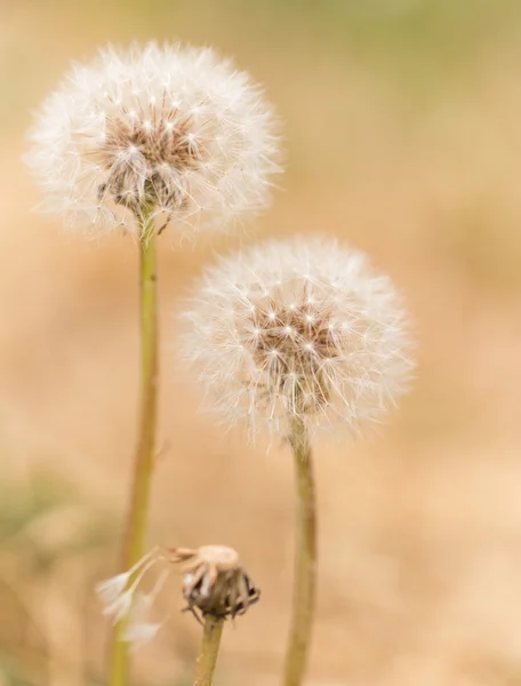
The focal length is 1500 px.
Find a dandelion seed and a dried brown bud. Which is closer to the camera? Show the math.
Dandelion seed: pixel (154, 143), depth ≈ 27.3 cm
Dried brown bud: pixel (215, 581), depth ≈ 24.4 cm
Compare the depths: 24.4 < 27.3
Answer: dried brown bud
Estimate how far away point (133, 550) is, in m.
0.293
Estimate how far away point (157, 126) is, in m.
0.275
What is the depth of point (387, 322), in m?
0.280
